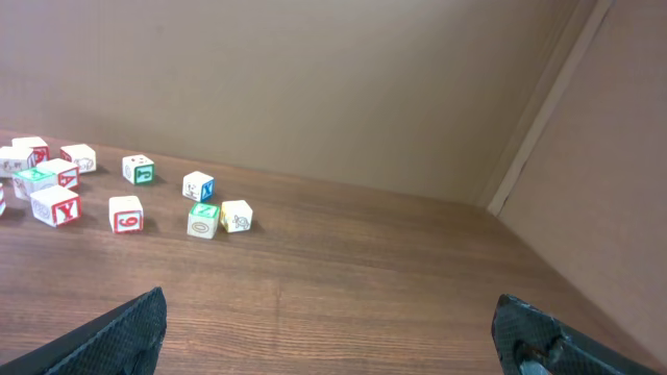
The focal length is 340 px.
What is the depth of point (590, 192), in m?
0.55
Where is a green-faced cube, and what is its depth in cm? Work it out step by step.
Pixel: (204, 213)
Opposite edges: (200, 237), (206, 204)
Span in pixels = √((206 - 200)² + (237 - 204)²) = 34 px
Actual span ≈ 4.0 cm
Distance = focal length · actual span / span in pixels = 340 · 4.0 / 34 = 40.0 cm
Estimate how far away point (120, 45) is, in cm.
50.8
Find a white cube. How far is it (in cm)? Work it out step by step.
Pixel: (54, 201)
Opposite edges: (50, 188), (62, 224)
Span in pixels = √((62 - 50)² + (224 - 188)²) = 38 px
Actual span ≈ 4.3 cm
Distance = focal length · actual span / span in pixels = 340 · 4.3 / 38 = 38.5 cm
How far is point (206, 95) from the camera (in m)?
0.56
